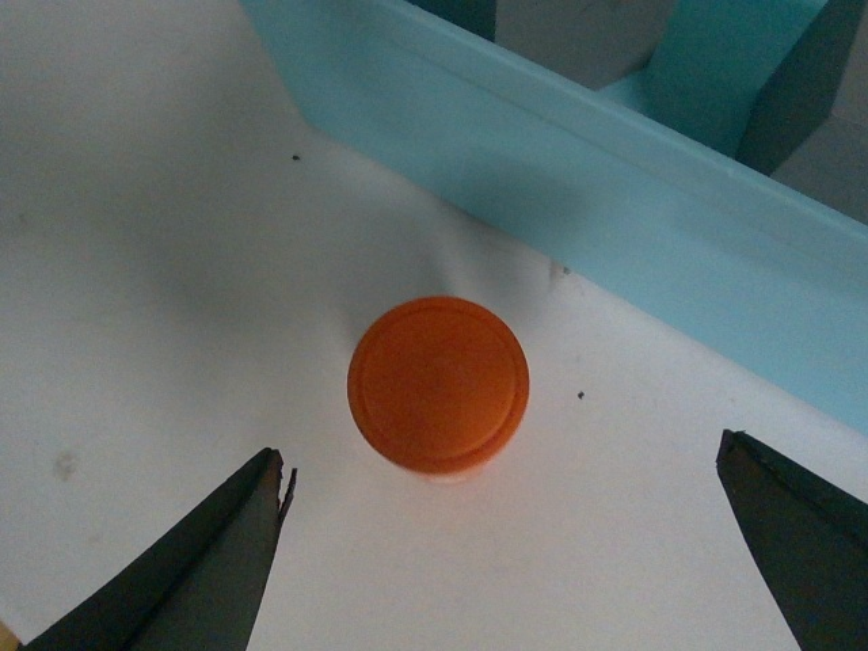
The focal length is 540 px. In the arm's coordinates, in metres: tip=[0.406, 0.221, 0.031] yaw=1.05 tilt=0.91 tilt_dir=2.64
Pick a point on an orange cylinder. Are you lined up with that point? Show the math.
Orange cylinder: pixel (438, 383)
Going straight down, the gripper lands at: (467, 477)
Error right in the image: about -0.008 m
Error up in the image: about 0.024 m
Image right, in the arm's axes = (cos(yaw), sin(yaw)) = (cos(1.05), sin(1.05)) = (0.498, 0.867)
Image up, in the arm's axes = (-sin(yaw), cos(yaw)) = (-0.867, 0.498)
Move = error right * image right + error up * image up = -0.008 * (0.498, 0.867) + 0.024 * (-0.867, 0.498) = (-0.025, 0.005) m
New position = tip + move = (0.406, 0.221) + (-0.025, 0.005) = (0.381, 0.226) m
Length of the move = sqrt((-0.025)^2 + 0.005^2) = 0.025 m
Lined up (within 0.02 m)? 0.025 >= 0.02, so no
